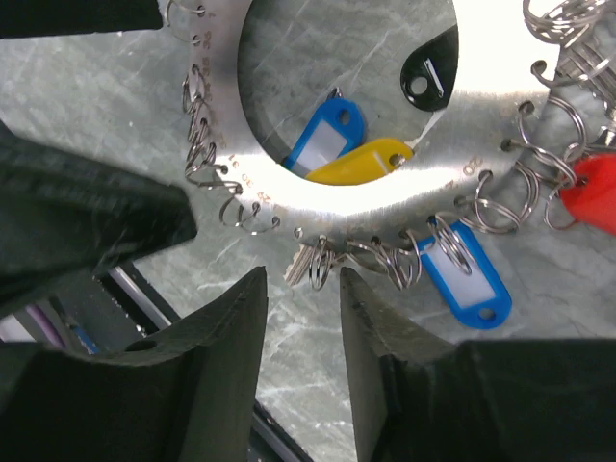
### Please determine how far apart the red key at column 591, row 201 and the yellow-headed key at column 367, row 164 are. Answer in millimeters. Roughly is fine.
The real-world distance between the red key at column 591, row 201 and the yellow-headed key at column 367, row 164 is approximately 73 millimeters.

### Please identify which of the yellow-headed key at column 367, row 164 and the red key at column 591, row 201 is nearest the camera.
The yellow-headed key at column 367, row 164 and the red key at column 591, row 201 differ in depth, and the closer of them is the red key.

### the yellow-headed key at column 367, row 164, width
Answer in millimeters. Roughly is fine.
Measured across, the yellow-headed key at column 367, row 164 comes to 13 millimeters.

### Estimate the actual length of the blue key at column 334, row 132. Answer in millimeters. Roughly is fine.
Judging from the image, the blue key at column 334, row 132 is about 33 millimeters long.

